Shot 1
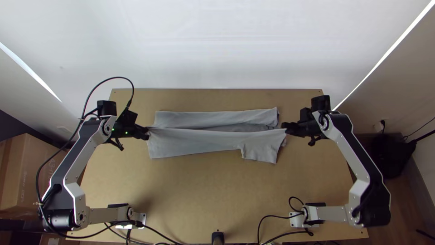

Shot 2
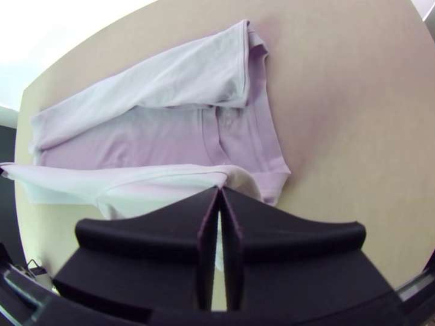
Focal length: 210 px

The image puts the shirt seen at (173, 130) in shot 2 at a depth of 26.2 centimetres.
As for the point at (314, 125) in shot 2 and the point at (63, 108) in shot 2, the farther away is the point at (63, 108) in shot 2.
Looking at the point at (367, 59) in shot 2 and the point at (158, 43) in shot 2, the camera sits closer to the point at (367, 59) in shot 2.
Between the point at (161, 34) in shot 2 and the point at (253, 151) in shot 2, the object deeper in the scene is the point at (161, 34) in shot 2.
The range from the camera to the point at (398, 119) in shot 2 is 17.0 centimetres.
